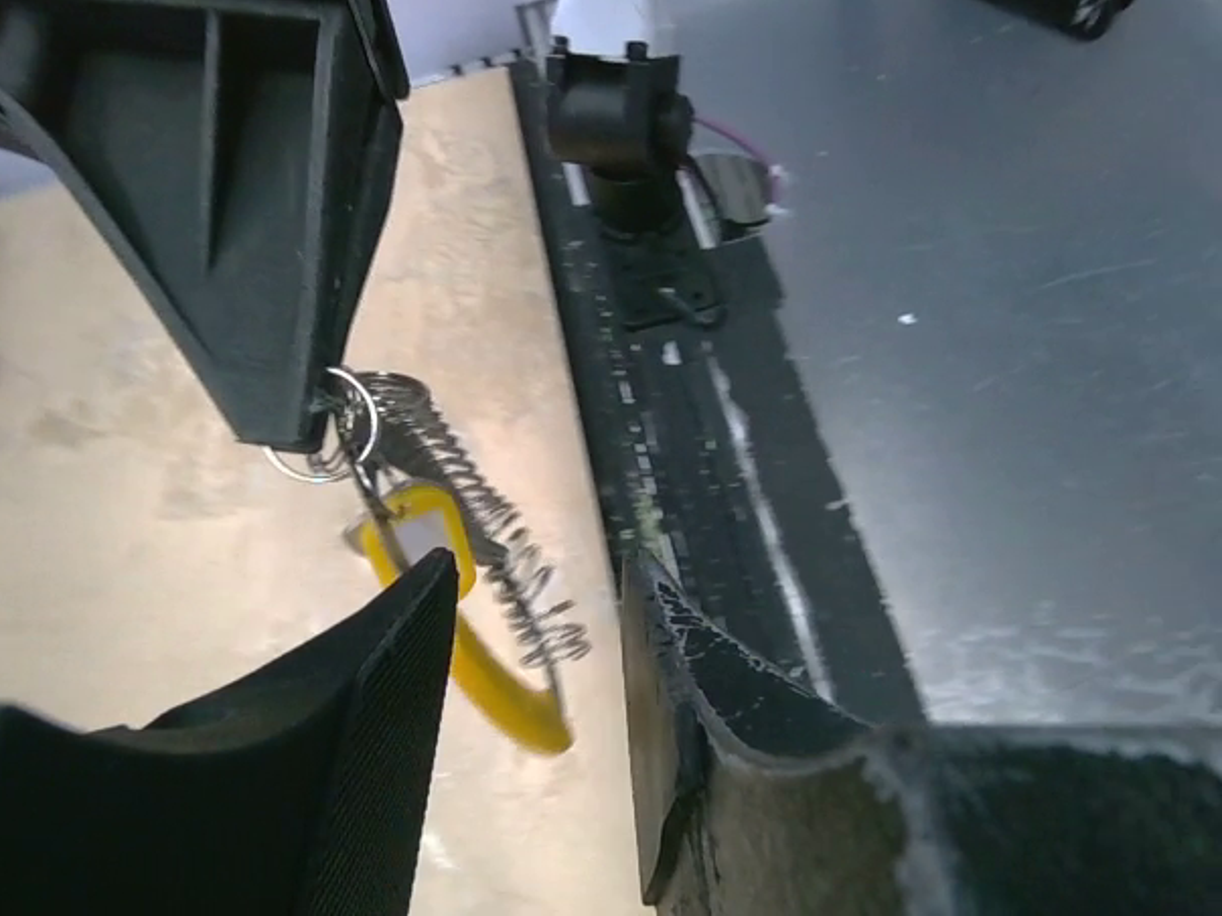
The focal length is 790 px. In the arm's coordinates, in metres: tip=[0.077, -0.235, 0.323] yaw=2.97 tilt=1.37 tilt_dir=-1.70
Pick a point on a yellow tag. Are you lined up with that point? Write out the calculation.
Yellow tag: at (426, 521)
Spot straight below the gripper: (673, 782)
Error right in the picture ≈ -0.027 m
Error up in the picture ≈ 0.016 m
Picture right, in the arm's axes = (cos(yaw), sin(yaw)) = (cos(2.97), sin(2.97)) = (-0.985, 0.171)
Picture up, in the arm's axes = (-sin(yaw), cos(yaw)) = (-0.171, -0.985)
Move = error right × picture right + error up × picture up = -0.027 × (-0.985, 0.171) + 0.016 × (-0.171, -0.985) = (0.024, -0.020) m
New position = tip + move = (0.077, -0.235) + (0.024, -0.020) = (0.101, -0.255) m
Distance to move = √(0.024² + (-0.020)²) = 0.031 m
Lined up (within 0.02 m)? 0.031 ≥ 0.02, so no
